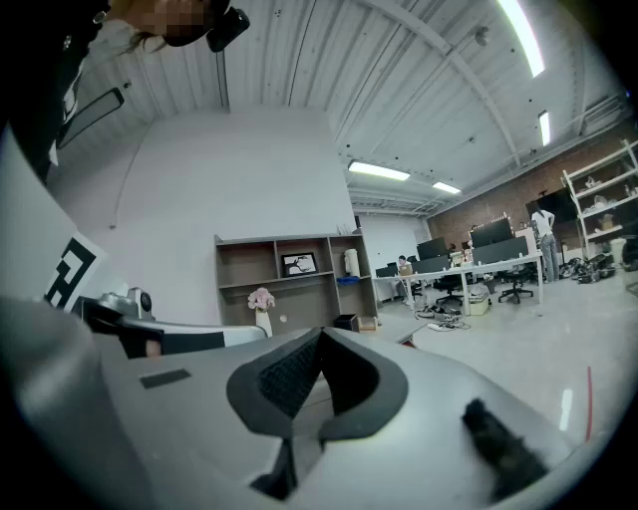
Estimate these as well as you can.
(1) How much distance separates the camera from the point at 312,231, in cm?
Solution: ~100.4 centimeters
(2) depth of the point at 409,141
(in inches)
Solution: ~75.4 inches
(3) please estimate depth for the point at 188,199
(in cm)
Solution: ~76.2 centimeters
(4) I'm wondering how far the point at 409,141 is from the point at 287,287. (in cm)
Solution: ~281.1 centimeters
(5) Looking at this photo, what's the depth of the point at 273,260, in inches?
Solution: ~34.3 inches
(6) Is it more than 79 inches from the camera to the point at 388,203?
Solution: yes
